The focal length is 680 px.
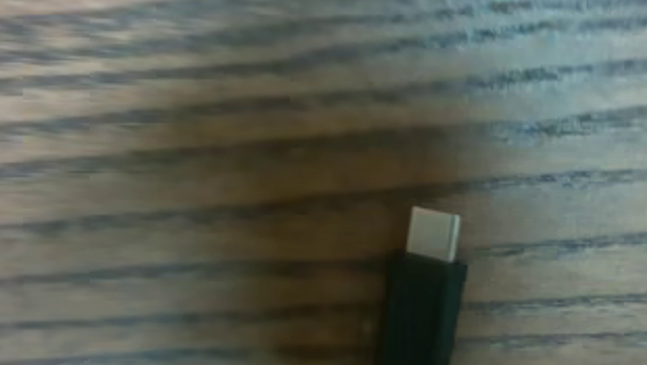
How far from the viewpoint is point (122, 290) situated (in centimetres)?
11.1

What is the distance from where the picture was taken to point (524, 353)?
0.10m

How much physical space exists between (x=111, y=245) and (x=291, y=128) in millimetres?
34

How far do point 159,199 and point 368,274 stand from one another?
3.4cm

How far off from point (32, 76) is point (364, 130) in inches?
1.99

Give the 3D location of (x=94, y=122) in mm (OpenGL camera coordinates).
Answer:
(-34, 9, -110)

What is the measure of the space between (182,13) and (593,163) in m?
0.07

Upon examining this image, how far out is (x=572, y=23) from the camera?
0.10m

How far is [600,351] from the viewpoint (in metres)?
0.10

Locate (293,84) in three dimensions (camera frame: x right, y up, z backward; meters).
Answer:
(-0.004, 0.015, -0.106)

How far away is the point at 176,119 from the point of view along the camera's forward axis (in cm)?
10.9

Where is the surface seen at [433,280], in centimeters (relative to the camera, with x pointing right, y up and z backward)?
(1.7, -1.5, -10.1)

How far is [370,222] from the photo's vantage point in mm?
106

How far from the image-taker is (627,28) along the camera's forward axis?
3.96 inches

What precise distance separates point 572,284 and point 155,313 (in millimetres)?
67

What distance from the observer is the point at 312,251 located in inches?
4.23

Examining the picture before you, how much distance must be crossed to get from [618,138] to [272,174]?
0.177 ft

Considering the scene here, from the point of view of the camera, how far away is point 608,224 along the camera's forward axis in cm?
10.2
